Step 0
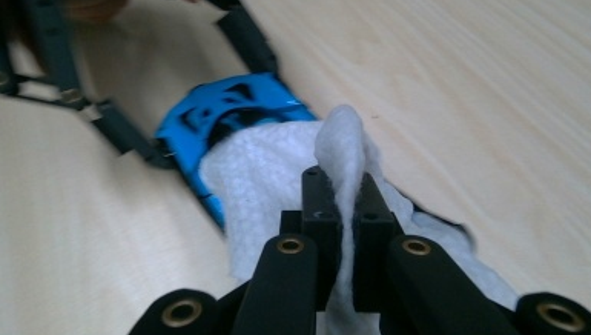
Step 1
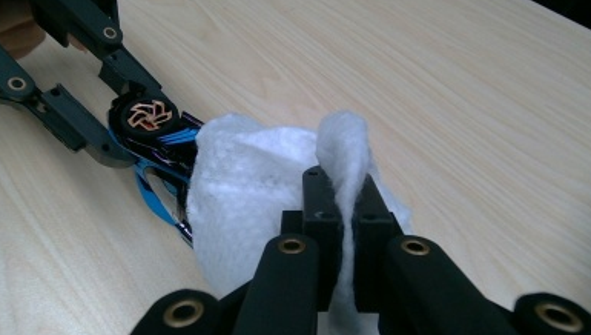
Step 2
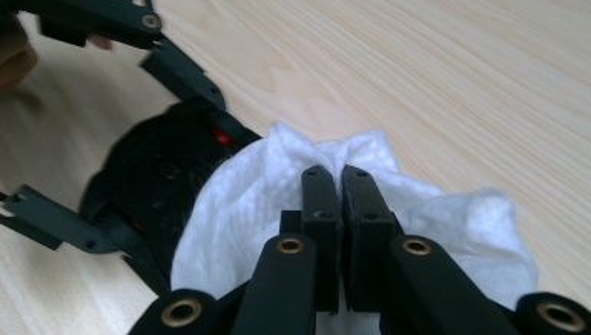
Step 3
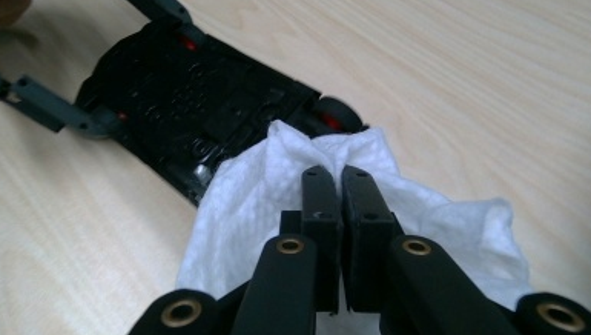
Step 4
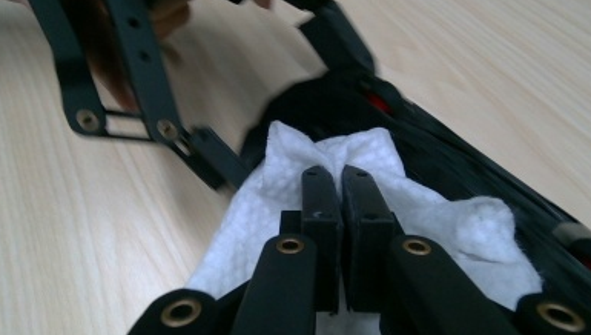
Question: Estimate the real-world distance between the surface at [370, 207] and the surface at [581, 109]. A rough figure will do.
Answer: ~183mm

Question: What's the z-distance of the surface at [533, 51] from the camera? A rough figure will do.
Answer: ~205mm

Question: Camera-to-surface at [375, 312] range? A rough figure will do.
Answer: ~73mm

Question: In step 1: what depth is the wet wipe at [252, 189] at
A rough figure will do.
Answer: ~97mm

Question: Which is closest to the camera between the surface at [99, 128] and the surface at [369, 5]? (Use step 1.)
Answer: The surface at [99, 128]

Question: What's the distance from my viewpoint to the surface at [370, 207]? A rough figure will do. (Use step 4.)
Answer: ~72mm

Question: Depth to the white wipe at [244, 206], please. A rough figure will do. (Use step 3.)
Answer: ~97mm

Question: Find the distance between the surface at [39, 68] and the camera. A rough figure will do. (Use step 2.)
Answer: ~203mm

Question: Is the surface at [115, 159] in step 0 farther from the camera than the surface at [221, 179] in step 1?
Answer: Yes

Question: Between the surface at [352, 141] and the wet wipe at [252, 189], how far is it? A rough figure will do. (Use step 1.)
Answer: ~32mm

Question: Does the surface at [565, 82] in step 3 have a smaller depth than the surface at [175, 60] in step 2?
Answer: No

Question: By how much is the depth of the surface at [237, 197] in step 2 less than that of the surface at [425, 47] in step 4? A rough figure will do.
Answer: 108mm

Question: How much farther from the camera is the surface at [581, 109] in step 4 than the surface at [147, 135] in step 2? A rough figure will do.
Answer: 42mm

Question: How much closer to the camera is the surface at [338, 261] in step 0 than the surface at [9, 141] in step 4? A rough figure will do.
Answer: 86mm

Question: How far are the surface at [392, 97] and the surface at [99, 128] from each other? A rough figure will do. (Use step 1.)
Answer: ~198mm

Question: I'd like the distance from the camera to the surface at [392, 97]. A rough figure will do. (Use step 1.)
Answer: ~255mm

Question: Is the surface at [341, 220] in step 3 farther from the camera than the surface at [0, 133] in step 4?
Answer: No

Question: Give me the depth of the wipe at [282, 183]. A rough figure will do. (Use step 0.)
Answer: ~99mm

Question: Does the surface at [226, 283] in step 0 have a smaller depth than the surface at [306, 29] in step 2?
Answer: Yes

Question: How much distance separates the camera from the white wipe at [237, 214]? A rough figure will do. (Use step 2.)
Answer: ~94mm

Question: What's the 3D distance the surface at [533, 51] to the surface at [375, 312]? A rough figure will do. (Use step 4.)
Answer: ~214mm

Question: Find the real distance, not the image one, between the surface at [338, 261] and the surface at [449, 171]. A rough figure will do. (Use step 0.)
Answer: ~111mm

